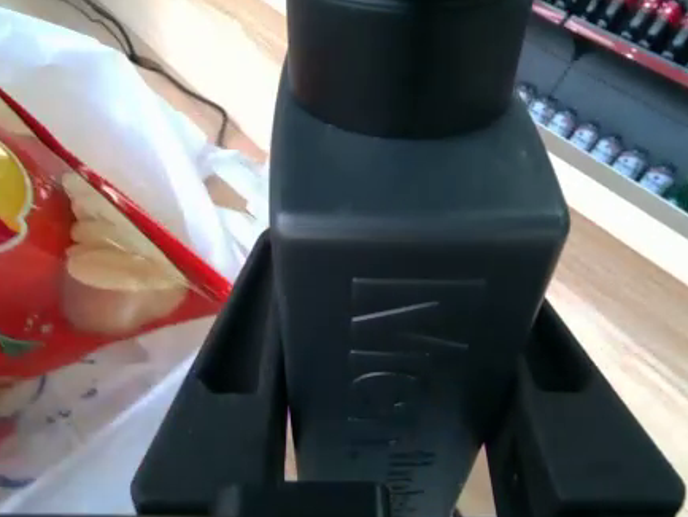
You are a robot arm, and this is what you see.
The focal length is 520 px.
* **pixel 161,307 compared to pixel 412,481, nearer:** Pixel 412,481
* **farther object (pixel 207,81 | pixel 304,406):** Pixel 207,81
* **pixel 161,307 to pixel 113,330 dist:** 1.8 cm
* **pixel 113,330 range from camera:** 18.8 cm
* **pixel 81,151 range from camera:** 22.2 cm
